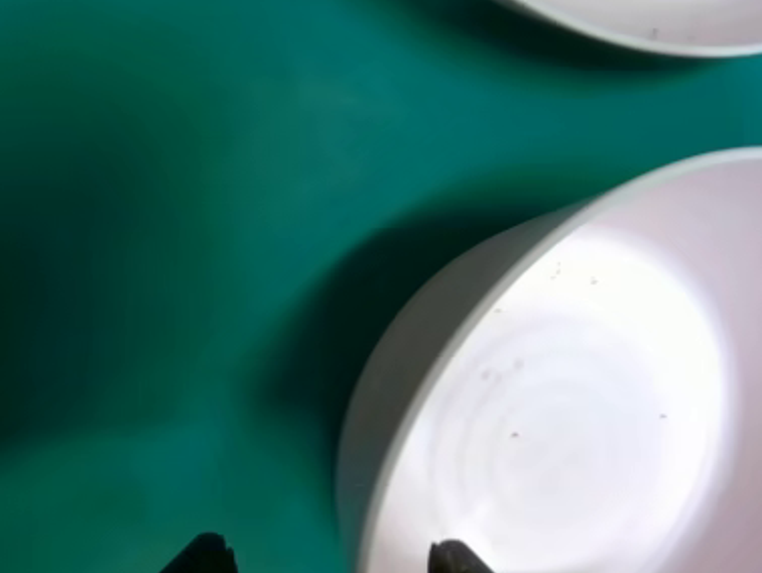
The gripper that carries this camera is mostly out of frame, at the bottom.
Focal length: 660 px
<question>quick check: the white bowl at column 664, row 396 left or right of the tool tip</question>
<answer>right</answer>
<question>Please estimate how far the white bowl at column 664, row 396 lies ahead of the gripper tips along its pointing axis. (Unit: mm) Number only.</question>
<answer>55</answer>
